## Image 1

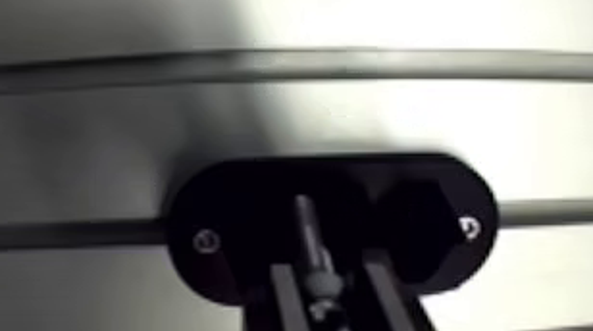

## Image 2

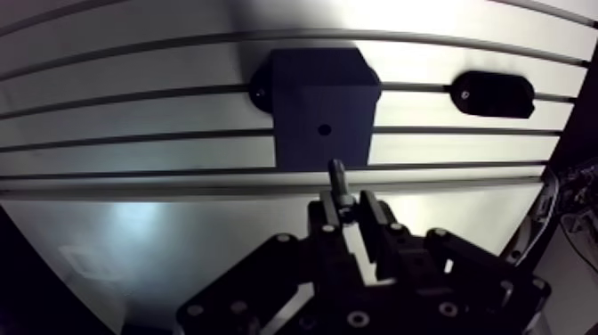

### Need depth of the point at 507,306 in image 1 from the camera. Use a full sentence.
As far as I can tell, the point at 507,306 in image 1 is 25.2 cm from the camera.

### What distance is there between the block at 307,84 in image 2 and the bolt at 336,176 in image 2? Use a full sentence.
Between the block at 307,84 in image 2 and the bolt at 336,176 in image 2, the distance is 7.1 cm.

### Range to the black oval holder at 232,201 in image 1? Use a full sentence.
The z-distance from the camera to the black oval holder at 232,201 in image 1 is 21.8 cm.

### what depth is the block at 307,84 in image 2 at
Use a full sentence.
The block at 307,84 in image 2 has a depth from the camera of 22.7 cm.

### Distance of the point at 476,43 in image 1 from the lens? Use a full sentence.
The camera's distance to the point at 476,43 in image 1 comes out to 22.3 cm.

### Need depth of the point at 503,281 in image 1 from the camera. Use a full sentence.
From the lens, the point at 503,281 in image 1 is about 24.8 cm away.

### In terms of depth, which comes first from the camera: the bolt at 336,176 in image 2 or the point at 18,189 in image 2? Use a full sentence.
Between the bolt at 336,176 in image 2 and the point at 18,189 in image 2, the one that comes first in depth is the bolt at 336,176 in image 2.

